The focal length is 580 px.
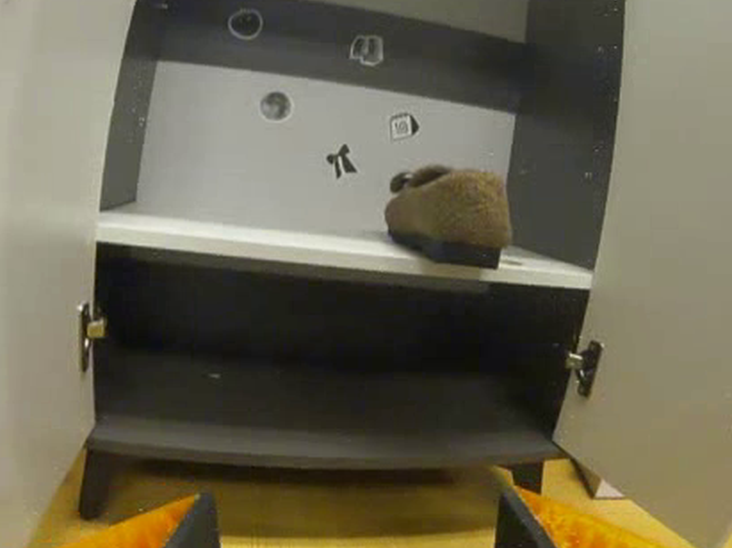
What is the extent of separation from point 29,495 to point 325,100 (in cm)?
61.0

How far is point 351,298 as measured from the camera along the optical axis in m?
0.715

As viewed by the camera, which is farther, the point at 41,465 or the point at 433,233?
the point at 433,233

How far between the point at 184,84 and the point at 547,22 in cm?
48.1

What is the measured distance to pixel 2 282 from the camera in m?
0.240

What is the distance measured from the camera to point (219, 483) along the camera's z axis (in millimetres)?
570

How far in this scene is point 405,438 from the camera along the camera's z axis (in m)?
0.509

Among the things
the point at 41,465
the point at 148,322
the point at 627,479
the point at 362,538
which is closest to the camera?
the point at 41,465

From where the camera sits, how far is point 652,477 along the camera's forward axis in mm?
380

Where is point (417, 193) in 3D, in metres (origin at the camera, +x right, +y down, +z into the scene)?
(0.045, -0.079, 0.484)

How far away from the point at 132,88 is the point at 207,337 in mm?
352

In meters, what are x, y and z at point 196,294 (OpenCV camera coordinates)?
(-0.207, 0.030, 0.676)

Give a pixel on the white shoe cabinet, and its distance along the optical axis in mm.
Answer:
[330, 244], 469 mm

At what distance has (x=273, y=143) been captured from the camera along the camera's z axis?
704mm

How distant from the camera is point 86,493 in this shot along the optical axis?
0.443 metres

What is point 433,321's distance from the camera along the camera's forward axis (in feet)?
2.435

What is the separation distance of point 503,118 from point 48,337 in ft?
2.137

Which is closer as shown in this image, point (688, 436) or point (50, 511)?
point (688, 436)
